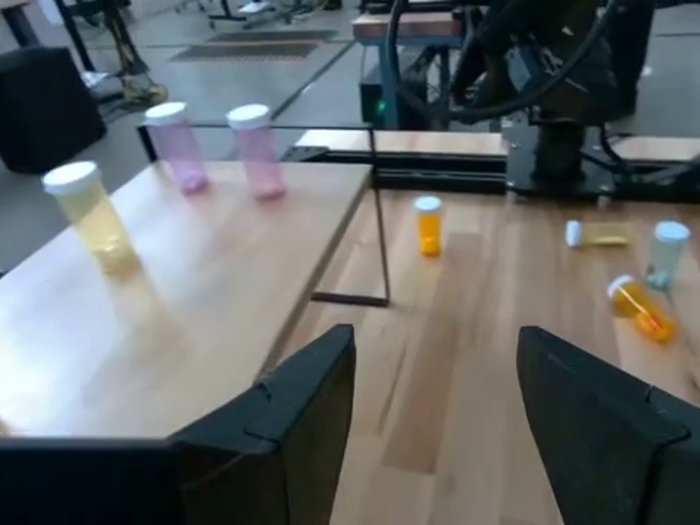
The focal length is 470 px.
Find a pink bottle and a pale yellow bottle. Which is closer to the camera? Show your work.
Pink bottle: pixel (248, 117), depth ≈ 30.5 cm
Pale yellow bottle: pixel (73, 181), depth ≈ 25.1 cm
Depths: 25.1 < 30.5
Answer: pale yellow bottle
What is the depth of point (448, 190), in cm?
61.0
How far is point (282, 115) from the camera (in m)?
3.037
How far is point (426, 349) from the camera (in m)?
0.407
